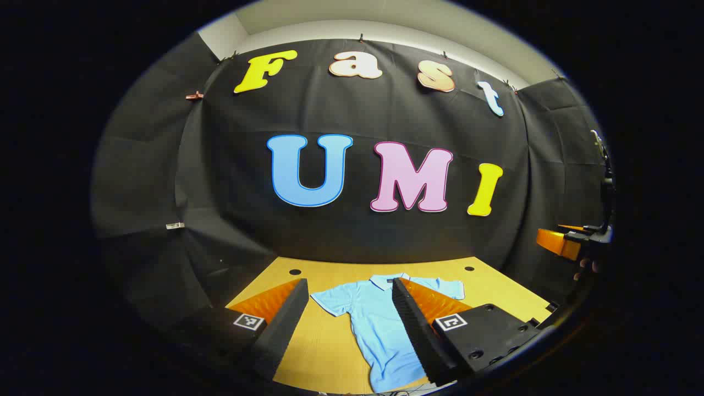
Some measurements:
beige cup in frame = 0
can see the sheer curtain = 0
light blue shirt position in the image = (x=380, y=324)
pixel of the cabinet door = not found
